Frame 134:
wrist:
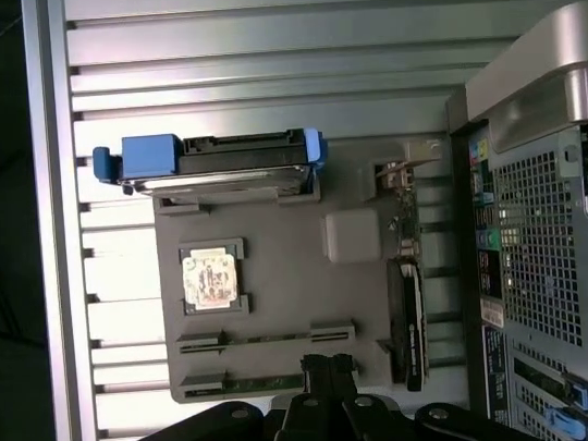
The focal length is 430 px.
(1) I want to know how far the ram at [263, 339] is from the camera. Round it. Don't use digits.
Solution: thirty-five centimetres
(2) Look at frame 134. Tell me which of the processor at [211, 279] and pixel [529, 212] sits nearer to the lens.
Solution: pixel [529, 212]
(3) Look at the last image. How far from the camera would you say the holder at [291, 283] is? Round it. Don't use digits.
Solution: thirty-six centimetres
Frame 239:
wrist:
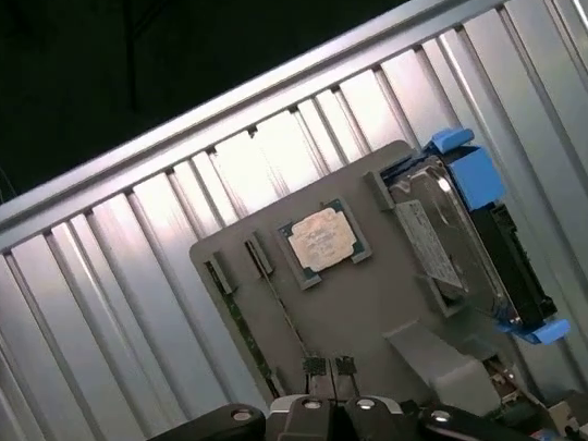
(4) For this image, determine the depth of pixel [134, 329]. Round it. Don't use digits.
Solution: thirty-seven centimetres
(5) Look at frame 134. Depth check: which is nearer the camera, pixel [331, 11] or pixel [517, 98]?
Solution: pixel [517, 98]
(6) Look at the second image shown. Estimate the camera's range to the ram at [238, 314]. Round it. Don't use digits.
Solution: thirty-five centimetres
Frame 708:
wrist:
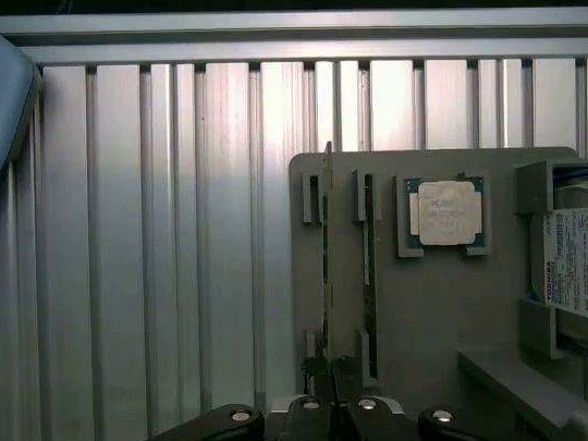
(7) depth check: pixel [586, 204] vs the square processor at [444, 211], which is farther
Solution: the square processor at [444, 211]
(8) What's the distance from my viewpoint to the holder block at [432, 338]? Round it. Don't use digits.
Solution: thirty centimetres
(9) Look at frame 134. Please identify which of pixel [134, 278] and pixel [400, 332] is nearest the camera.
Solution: pixel [400, 332]
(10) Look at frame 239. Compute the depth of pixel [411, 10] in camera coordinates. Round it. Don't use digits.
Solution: thirty-seven centimetres
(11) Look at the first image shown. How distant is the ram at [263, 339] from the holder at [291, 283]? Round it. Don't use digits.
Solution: five centimetres
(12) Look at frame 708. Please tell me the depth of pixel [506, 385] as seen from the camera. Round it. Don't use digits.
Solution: twenty-three centimetres
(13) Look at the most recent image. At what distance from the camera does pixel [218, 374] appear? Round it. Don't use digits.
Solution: thirty-one centimetres
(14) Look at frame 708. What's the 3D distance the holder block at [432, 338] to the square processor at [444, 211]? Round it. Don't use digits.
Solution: nine centimetres
